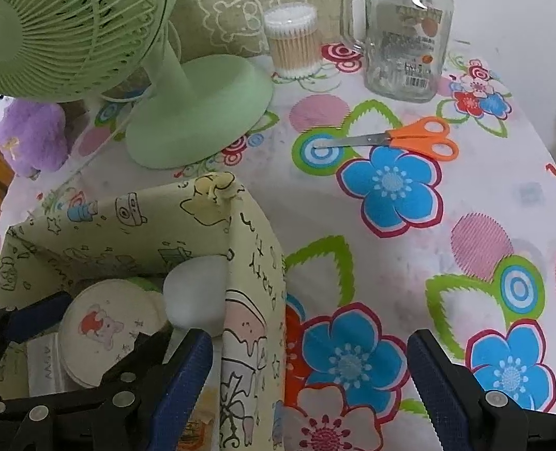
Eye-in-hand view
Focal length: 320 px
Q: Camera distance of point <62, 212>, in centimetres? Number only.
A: 16.3
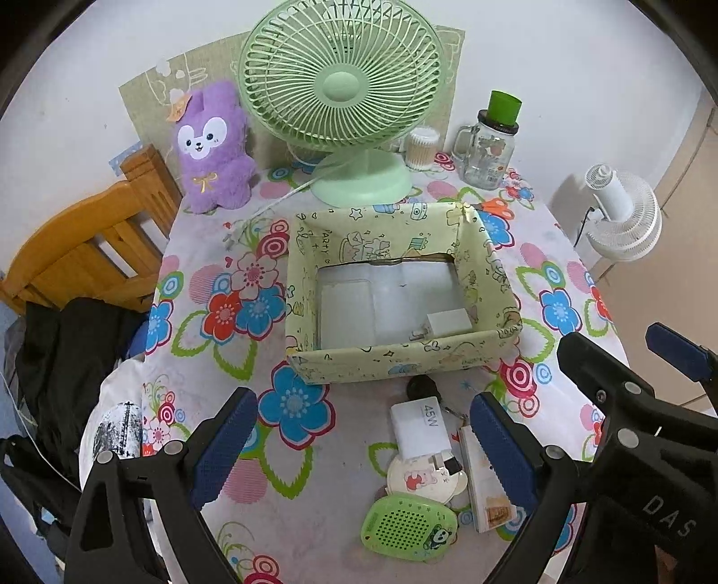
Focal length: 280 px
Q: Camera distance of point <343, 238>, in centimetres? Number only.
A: 28.9
